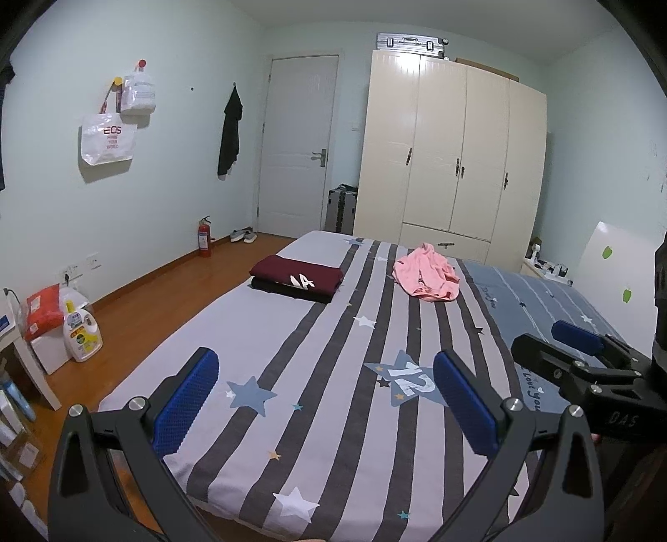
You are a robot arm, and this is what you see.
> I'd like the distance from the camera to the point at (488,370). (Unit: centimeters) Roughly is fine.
The point at (488,370) sits about 52 cm away.
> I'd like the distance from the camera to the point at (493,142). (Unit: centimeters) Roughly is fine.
The point at (493,142) sits about 143 cm away.
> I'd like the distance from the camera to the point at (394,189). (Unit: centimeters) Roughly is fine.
The point at (394,189) sits about 180 cm away.
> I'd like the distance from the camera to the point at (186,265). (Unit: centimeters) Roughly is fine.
The point at (186,265) sits about 189 cm away.
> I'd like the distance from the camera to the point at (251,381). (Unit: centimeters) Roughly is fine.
The point at (251,381) sits about 47 cm away.
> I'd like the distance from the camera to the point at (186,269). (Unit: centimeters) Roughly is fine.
The point at (186,269) sits about 184 cm away.
